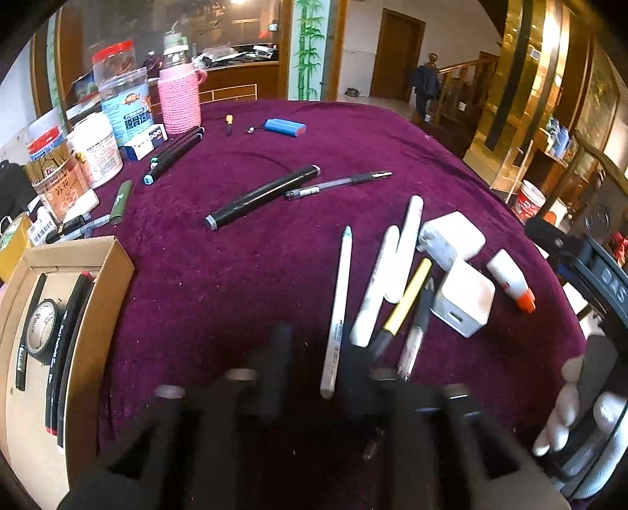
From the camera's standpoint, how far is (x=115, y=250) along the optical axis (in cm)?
13.6

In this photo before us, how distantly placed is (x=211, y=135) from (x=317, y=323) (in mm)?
386

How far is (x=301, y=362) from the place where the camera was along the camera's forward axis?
0.144 meters

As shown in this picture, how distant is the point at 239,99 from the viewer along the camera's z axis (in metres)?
0.898

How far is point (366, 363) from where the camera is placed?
0.295 ft

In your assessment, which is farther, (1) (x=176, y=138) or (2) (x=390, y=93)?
(2) (x=390, y=93)

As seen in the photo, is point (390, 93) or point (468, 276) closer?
point (468, 276)

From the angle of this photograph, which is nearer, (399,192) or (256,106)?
(399,192)

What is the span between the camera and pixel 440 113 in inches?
95.39

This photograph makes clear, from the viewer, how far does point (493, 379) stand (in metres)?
0.134

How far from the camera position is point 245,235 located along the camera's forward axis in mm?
210

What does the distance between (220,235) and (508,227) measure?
361 millimetres

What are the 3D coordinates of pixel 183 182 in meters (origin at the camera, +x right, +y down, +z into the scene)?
(-0.162, -0.103, 0.261)

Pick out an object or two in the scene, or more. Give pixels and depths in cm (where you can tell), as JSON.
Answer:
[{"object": "orange cap", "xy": [526, 301]}, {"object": "pink-sleeved bottle", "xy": [181, 98], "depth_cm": 31.2}, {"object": "clear pen", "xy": [338, 183]}, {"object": "black marker", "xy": [263, 196], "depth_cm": 23.1}, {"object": "blue battery pack", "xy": [285, 128], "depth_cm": 35.9}, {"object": "thin white pen", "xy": [338, 310], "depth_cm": 16.0}]

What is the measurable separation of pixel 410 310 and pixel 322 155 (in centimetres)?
25.2

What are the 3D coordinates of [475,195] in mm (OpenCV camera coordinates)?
(251, -107, 300)

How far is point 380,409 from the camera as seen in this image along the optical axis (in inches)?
2.50

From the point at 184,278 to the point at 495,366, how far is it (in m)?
0.263
